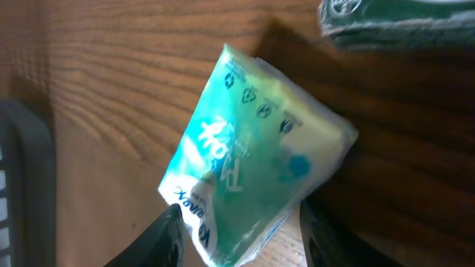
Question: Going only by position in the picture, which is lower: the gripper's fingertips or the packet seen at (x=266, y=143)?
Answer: The gripper's fingertips

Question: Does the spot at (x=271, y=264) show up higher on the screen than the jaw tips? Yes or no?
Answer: No

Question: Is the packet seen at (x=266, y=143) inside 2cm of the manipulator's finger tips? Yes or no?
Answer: No

